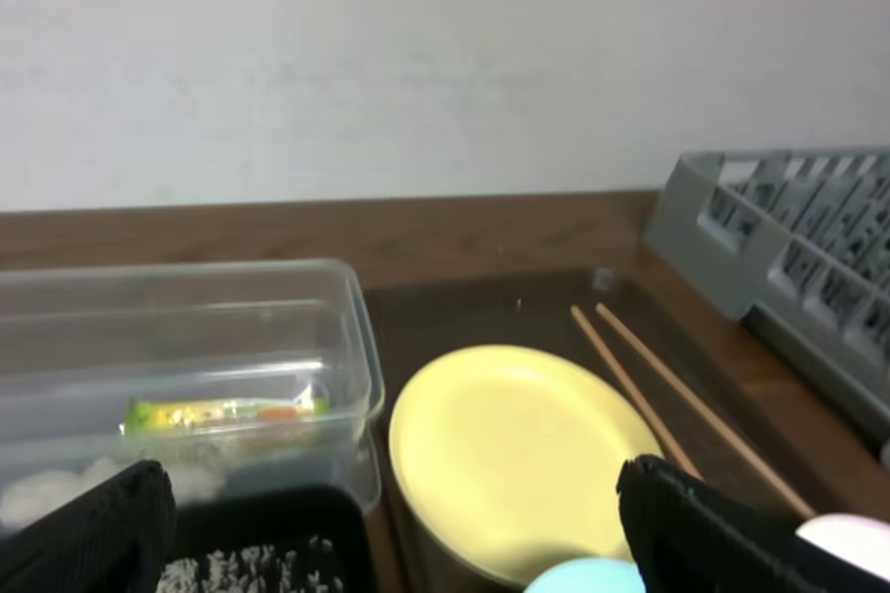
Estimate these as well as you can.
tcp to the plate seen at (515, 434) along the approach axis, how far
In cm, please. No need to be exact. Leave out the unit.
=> 23
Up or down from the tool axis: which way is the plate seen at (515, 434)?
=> down
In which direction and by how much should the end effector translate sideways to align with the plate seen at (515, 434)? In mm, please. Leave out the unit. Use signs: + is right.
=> 87
